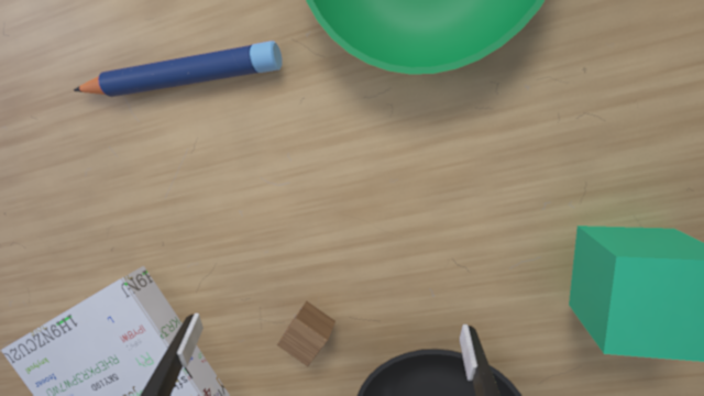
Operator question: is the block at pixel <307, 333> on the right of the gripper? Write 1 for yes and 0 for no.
0
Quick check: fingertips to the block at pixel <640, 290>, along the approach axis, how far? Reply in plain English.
3.8 cm more.
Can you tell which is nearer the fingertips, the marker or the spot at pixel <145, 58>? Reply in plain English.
The marker is nearer.
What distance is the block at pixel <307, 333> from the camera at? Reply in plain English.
23.4 cm or so.
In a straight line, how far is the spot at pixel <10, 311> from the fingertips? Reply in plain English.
Roughly 30.3 cm.
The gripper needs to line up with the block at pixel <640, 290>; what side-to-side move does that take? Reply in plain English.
Looks like 13.0 cm right.
